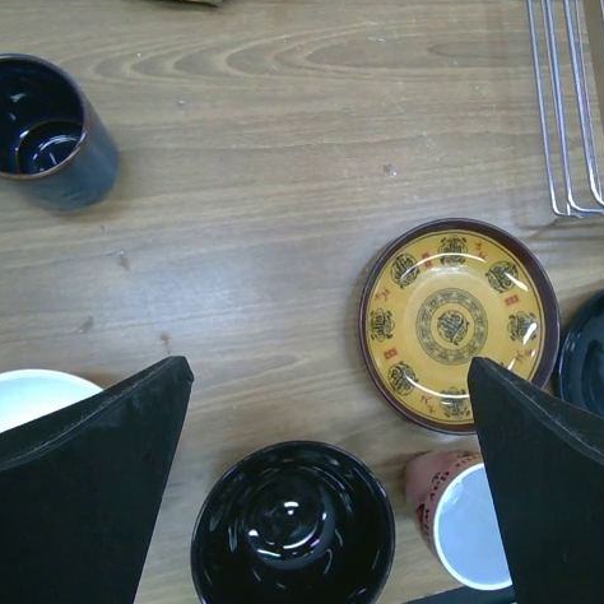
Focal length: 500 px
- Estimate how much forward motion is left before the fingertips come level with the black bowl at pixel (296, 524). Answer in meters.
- 0.014 m
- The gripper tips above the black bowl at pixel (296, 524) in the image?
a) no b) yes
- b
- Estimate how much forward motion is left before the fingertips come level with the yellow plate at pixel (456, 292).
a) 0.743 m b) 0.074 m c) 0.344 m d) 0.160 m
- d
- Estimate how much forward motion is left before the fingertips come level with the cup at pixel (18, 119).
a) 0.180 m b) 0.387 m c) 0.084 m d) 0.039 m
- a
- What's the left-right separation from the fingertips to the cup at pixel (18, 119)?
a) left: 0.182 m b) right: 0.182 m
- a
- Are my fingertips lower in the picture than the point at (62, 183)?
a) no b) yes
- b
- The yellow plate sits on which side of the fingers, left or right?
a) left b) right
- b
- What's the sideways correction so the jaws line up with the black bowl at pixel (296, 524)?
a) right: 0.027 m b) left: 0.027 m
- b
